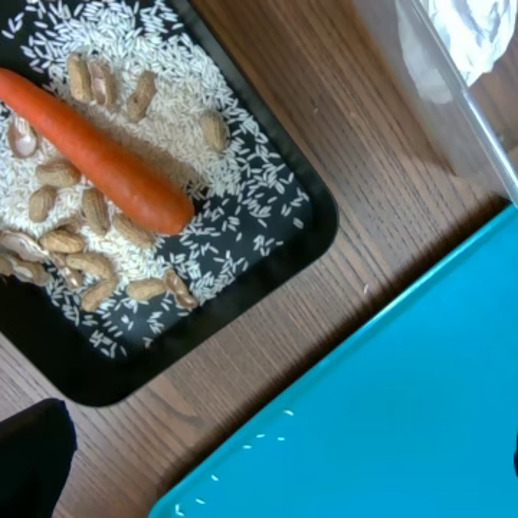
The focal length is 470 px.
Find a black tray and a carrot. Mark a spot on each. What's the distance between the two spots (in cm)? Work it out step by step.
Black tray: at (91, 379), depth ≈ 28.2 cm
Carrot: at (133, 184), depth ≈ 24.6 cm
Gap across the image ≈ 11.8 cm
Depth gap = 28.2 − 24.6 = 3.6 cm
Total distance = √(gap across the image² + depth gap²) = √(11.8² + 3.6²) = 12.3 cm
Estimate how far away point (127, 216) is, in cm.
26.9
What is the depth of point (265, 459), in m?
0.322
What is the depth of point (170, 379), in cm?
30.8
